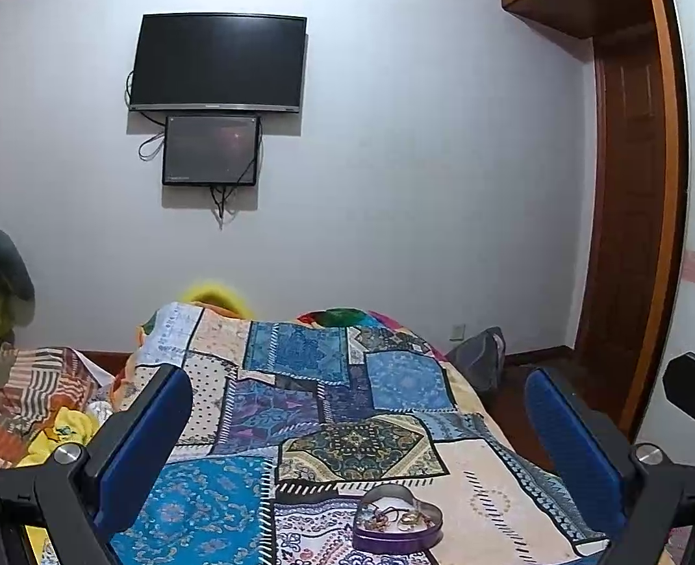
1. Give the depth of the heart-shaped tin near column 397, row 519 relative to the camera. A rough figure will do. Spell it out.
forty centimetres
2. How far off is the quilt near column 228, row 519 from whoever took this picture? A rough figure will do. Spell it out.
forty-one centimetres
3. What's farther from the viewpoint: the spot at column 126, row 48 or the spot at column 579, row 184?
the spot at column 579, row 184
4. From this vantage point, how far off is the spot at column 30, row 334? A rough figure will do. Spell it out.
one hundred forty-six centimetres
5. Which is the closer of the two, the spot at column 151, row 304 or the spot at column 134, row 374?
the spot at column 134, row 374
6. Between the heart-shaped tin near column 397, row 519 and the spot at column 579, row 184, how far is it? A rough figure will do. Spell it out.
two hundred twenty-seven centimetres
7. From the camera, how far is the spot at column 80, row 310? A rough figure will do. Spell it out.
one hundred fifty-two centimetres
8. what is distance of the spot at column 642, row 72 to the camera
A rough figure will do. Spell it out.
one hundred forty-six centimetres
